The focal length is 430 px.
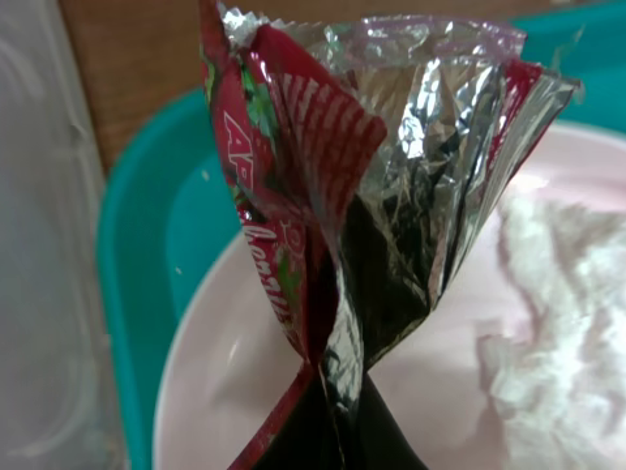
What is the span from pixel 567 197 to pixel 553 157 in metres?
0.012

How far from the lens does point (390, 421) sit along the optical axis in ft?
0.221

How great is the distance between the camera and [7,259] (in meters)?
0.148

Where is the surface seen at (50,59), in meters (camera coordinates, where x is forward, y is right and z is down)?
(0.145, -0.087, -0.058)

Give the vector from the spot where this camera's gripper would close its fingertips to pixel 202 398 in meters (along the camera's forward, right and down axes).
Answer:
(0.023, -0.036, 0.011)

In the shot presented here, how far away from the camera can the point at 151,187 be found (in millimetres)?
132

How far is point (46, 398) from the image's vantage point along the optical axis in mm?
147

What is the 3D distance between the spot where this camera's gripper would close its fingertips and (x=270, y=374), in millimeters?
37

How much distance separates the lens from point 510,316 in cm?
12.0

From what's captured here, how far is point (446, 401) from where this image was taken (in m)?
0.122

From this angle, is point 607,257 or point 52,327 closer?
point 607,257

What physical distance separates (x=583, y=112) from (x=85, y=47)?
158mm

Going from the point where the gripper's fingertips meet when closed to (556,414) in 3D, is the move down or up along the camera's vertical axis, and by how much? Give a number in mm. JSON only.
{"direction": "down", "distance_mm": 18}

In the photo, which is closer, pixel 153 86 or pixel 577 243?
pixel 577 243

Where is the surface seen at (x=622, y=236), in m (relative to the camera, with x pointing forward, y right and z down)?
(0.114, 0.088, 0.001)

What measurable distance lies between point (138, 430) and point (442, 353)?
0.092 meters

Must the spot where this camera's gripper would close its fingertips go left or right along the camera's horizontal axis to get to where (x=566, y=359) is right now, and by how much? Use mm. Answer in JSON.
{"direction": "right", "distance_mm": 68}

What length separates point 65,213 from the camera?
0.144m

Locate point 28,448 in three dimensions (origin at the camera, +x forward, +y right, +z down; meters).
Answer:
(0.149, -0.096, 0.072)

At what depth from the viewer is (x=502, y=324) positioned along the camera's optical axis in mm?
120

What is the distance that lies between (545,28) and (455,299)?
80 mm

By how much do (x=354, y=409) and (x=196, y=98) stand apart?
3.86 inches

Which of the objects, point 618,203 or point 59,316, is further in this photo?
point 59,316

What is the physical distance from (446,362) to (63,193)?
13.3 centimetres

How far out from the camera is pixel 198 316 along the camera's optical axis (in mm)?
118
